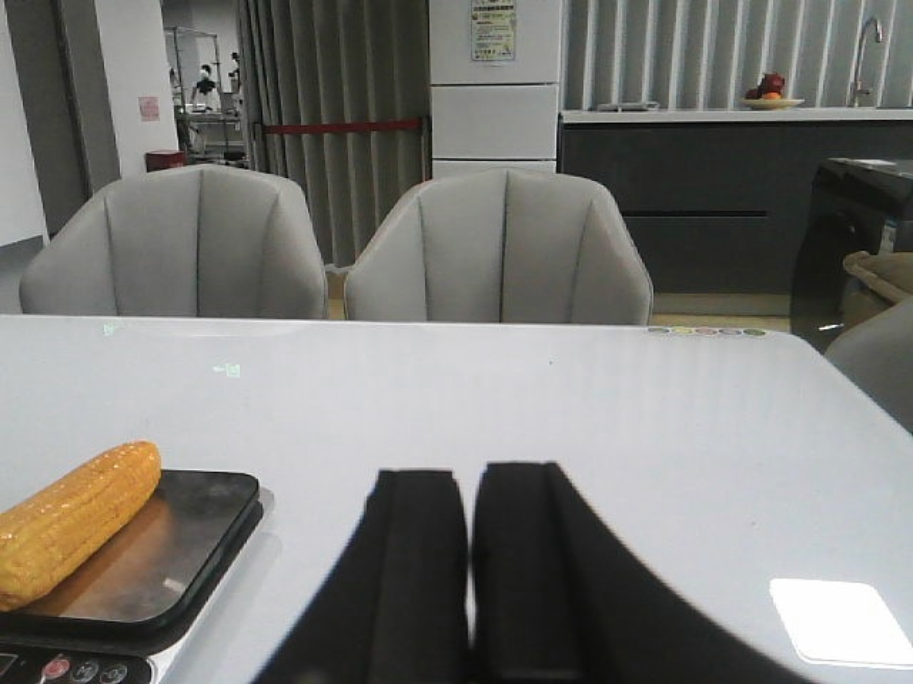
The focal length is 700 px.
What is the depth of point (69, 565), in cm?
36.6
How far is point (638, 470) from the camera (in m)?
0.547
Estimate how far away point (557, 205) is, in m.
1.143
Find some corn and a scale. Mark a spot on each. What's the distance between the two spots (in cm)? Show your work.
Corn: pixel (49, 533), depth ≈ 35.7 cm
Scale: pixel (111, 626), depth ≈ 34.6 cm
Gap across the image ≈ 5.6 cm
Depth gap = 35.7 - 34.6 = 1.1 cm
Total distance = √(gap across the image² + depth gap²) = √(5.6² + 1.1²) = 5.7 cm
